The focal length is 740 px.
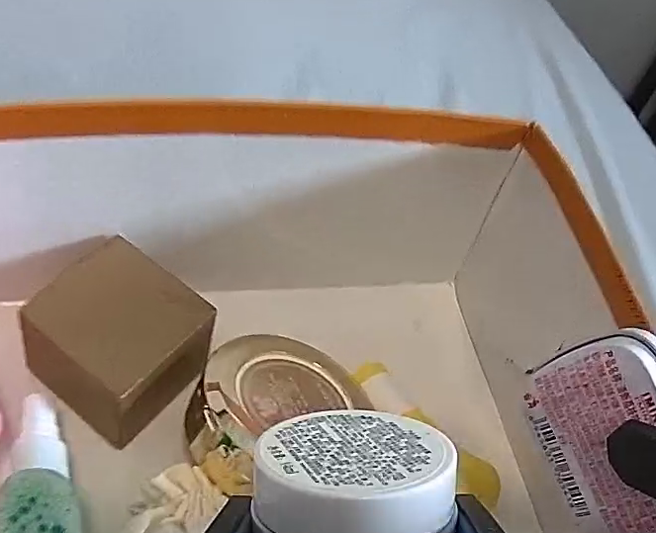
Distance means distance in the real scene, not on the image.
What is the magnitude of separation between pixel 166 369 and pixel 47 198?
0.278 ft

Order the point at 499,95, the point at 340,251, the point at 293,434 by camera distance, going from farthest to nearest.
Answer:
the point at 499,95, the point at 340,251, the point at 293,434

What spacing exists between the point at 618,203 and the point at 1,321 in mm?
398

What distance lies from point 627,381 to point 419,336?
19.6 cm

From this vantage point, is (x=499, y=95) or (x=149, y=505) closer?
(x=149, y=505)

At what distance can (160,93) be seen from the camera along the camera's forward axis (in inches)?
17.64

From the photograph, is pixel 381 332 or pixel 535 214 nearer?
pixel 535 214

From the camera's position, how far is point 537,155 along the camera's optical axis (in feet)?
1.025

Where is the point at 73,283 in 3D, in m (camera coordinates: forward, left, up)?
(0.286, 0.102, -0.005)

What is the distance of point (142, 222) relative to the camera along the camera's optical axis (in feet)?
1.010

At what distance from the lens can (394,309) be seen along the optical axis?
375mm

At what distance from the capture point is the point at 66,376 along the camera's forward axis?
0.277 meters

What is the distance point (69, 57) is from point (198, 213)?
0.215 meters

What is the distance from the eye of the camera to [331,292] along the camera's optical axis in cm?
37.3

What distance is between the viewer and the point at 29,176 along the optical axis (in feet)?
0.889

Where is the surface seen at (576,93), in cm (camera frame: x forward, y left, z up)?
(58.2, -20.5, 14.8)

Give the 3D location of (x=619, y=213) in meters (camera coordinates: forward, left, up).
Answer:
(0.482, -0.200, 0.040)

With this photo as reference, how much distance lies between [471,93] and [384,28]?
0.306 feet

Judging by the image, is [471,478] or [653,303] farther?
[653,303]

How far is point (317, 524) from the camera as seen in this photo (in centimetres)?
11.8

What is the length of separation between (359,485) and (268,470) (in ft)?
0.054

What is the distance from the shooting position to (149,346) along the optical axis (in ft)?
0.906

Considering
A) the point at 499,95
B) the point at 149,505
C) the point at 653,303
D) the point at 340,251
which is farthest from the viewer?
the point at 499,95
